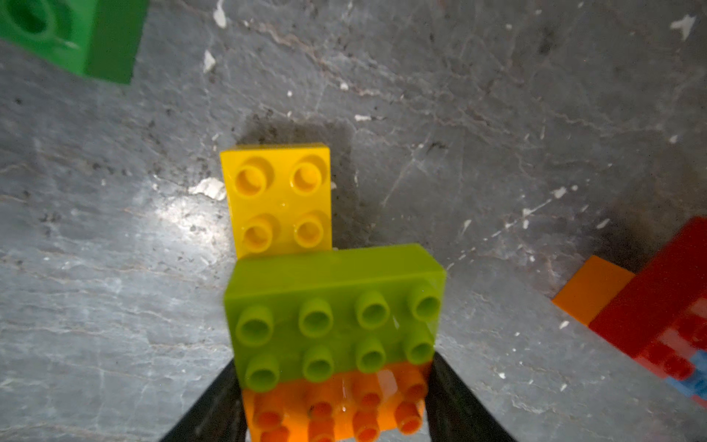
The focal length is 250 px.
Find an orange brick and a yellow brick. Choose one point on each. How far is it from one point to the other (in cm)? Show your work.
Orange brick: at (600, 280), depth ≈ 12.6 cm
Yellow brick: at (278, 181), depth ≈ 7.1 cm
Offset across the image ≈ 15.5 cm
Depth offset = 12.6 − 7.1 = 5.5 cm
Total distance = √(offset across the image² + depth offset²) = √(15.5² + 5.5²) = 16.4 cm
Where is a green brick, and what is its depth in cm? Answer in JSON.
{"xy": [84, 34], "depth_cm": 5.7}
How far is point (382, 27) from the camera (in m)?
0.078
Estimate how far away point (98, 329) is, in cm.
9.6
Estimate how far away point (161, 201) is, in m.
0.084
